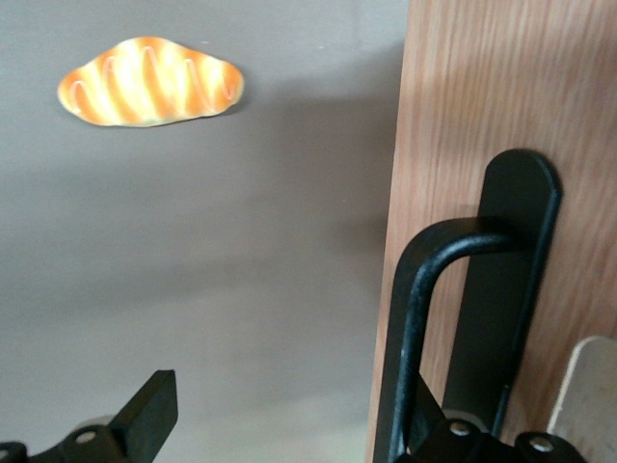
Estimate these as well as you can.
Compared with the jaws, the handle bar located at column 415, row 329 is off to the right.
